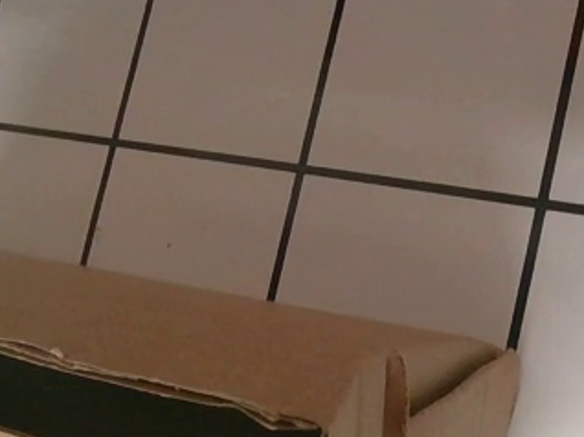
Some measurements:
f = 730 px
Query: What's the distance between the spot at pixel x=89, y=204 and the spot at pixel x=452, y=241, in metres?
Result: It comes to 0.18 m.
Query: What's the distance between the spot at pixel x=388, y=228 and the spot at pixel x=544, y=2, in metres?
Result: It comes to 0.11 m.
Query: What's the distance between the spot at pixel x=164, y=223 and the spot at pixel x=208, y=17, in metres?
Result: It comes to 0.10 m.
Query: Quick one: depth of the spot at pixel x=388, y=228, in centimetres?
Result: Its depth is about 29 cm.
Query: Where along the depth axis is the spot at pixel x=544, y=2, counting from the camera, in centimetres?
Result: The depth is 29 cm.
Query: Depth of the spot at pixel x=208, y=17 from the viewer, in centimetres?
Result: The depth is 35 cm.
